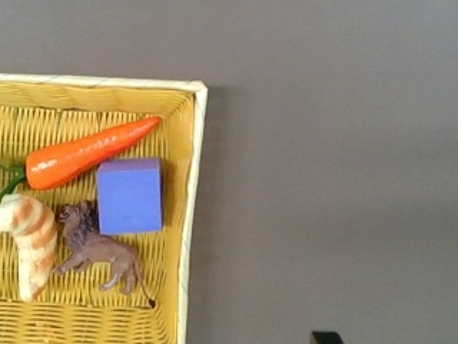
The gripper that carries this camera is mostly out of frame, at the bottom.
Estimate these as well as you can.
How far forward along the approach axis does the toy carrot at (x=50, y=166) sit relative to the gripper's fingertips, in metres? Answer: 0.389
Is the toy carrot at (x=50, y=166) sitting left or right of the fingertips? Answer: left
